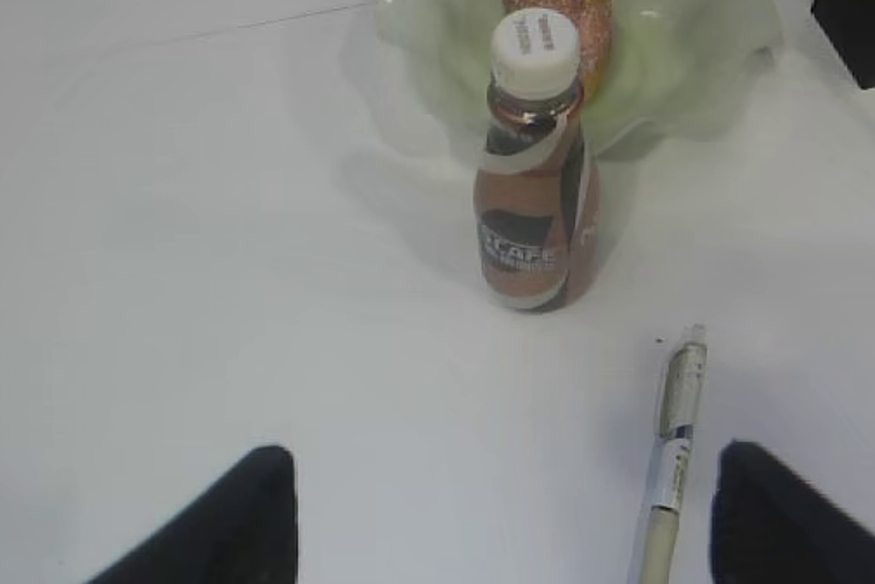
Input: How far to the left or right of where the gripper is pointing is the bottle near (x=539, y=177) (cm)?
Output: 1.7 cm right.
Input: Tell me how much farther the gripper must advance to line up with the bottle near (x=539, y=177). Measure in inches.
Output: 9.3 in or so.
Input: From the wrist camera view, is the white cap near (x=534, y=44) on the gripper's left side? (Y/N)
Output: N
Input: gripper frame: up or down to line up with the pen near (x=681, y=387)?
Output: To aim directly at the pen near (x=681, y=387), the end effector must shift, in its own frame, down.
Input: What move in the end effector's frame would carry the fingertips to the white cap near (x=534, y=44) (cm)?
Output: Move the gripper 1.3 cm right, 4.2 cm up and 21.3 cm forward.
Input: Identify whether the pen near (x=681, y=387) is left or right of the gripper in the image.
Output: That's right.
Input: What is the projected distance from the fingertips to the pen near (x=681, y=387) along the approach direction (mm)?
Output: 254 mm in the pointing direction.
